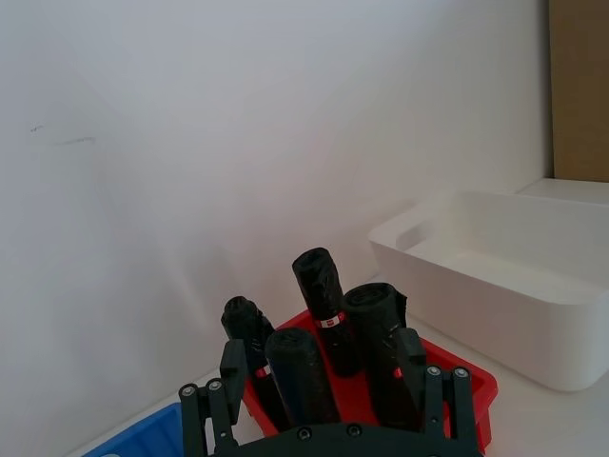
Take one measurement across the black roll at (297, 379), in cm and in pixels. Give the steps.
Actual span ≈ 3.8 cm
Endpoints: (277, 386), (325, 370)
Span in pixels = √((325 - 277)² + (386 - 370)²) = 51 px
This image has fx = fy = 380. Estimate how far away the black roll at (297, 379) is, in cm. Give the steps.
Distance from the camera = focal length · actual span / span in pixels = 380 · 3.8 / 51 = 28.3 cm
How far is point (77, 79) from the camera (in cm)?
40.6
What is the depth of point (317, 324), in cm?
42.3
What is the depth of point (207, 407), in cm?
15.4
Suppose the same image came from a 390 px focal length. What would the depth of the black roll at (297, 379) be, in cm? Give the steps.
Distance from the camera = focal length · actual span / span in pixels = 390 · 3.8 / 51 = 29.1 cm
